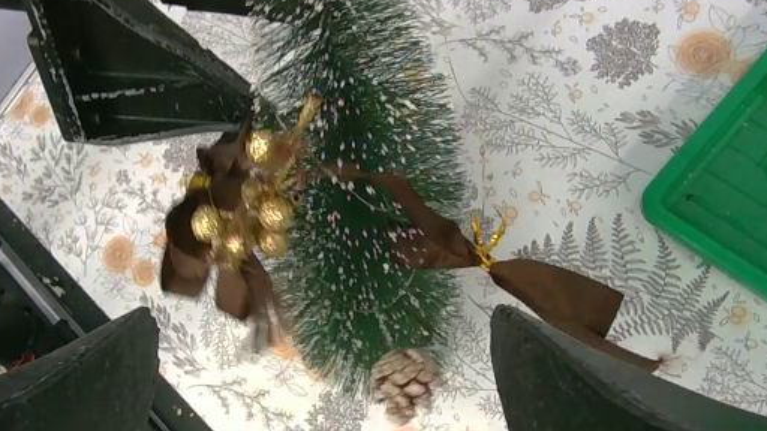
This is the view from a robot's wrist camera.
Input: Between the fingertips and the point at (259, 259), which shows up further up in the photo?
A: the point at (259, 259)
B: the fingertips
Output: A
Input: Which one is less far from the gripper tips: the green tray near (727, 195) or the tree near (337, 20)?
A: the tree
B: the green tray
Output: A
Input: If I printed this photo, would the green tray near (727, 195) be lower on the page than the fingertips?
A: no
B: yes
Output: A
